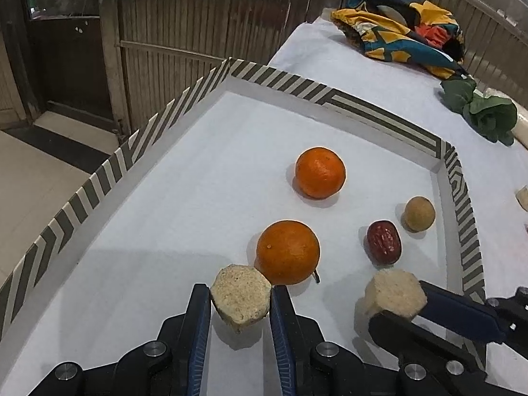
Query: Which side of the frame, right or left, would you cut away to lose the red date while keeping the beige cut chunk? Answer in JSON.
Result: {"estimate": "right"}
Query: Counting the red date and the beige cut chunk, how many lie further right in the image than the beige cut chunk: one or none? Answer in JSON.
Result: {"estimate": "one"}
Query: A rope from the camera is just long enough to reach the beige cut chunk. Would it reach the round brown fruit at 419,213 too? Answer in JSON.
Result: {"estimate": "no"}
